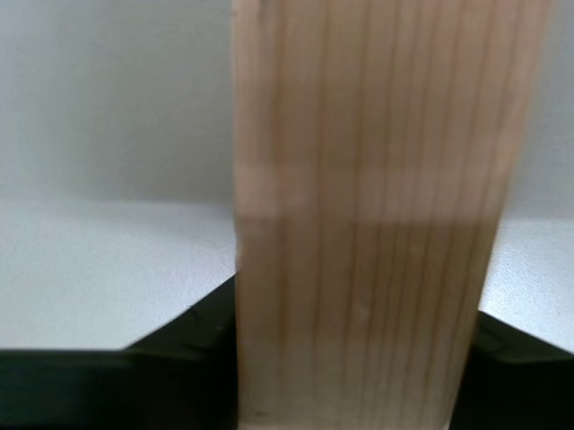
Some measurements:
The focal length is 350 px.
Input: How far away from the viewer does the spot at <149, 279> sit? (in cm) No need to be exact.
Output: 13 cm.
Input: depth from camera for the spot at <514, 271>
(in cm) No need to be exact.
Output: 12 cm.
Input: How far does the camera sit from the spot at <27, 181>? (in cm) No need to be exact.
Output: 12 cm.
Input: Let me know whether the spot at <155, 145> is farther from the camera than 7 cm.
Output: Yes.
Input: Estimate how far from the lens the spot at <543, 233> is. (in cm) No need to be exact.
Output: 12 cm.
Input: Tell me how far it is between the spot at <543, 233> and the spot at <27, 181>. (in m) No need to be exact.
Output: 0.17 m.
